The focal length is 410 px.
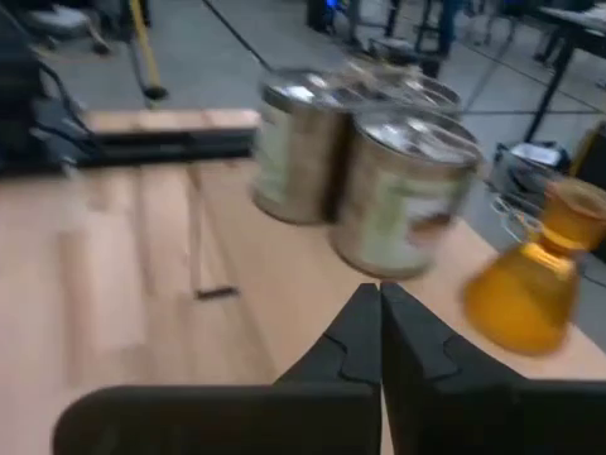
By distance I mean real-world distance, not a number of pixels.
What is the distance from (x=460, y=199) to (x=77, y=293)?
36.4 cm

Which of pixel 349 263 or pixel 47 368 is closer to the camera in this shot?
pixel 349 263

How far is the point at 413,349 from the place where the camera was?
0.07 meters

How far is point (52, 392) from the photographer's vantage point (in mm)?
332

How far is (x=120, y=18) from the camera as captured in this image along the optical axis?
383.1 cm

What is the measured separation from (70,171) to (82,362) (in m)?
0.30

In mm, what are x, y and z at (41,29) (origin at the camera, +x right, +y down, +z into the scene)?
(-2061, -1565, 3417)

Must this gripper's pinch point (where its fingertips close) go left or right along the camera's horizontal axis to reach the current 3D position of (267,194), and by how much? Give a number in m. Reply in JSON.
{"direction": "left", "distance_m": 0.045}

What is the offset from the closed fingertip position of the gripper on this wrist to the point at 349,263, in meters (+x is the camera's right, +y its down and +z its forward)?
(0.011, 0.005, 0.166)

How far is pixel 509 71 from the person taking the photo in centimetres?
475.0

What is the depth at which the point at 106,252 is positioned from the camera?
0.46 metres

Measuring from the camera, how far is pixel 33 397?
327mm

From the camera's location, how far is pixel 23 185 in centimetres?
53.5

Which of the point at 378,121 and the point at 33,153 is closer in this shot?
the point at 378,121

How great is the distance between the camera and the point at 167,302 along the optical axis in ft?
1.36

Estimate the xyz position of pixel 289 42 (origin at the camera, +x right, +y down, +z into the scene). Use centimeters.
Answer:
(-13.4, -200.8, 446.5)

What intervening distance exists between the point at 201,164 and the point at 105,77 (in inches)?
115.51

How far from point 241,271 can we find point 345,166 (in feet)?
0.31

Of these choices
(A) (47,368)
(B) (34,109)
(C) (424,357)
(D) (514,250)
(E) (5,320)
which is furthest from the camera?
(B) (34,109)

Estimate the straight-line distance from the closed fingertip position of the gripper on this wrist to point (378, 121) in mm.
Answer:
158

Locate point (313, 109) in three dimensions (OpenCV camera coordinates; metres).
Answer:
(0.007, -0.072, 0.250)

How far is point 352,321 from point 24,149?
0.59 metres

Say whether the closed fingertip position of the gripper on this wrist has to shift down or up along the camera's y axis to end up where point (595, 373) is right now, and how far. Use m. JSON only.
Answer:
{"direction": "down", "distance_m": 0.067}

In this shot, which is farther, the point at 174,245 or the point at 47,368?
the point at 174,245

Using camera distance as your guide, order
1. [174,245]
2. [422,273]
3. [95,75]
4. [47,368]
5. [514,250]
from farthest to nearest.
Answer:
[95,75]
[174,245]
[47,368]
[422,273]
[514,250]

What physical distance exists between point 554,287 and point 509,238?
210.0cm

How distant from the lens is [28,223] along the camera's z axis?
48.1cm
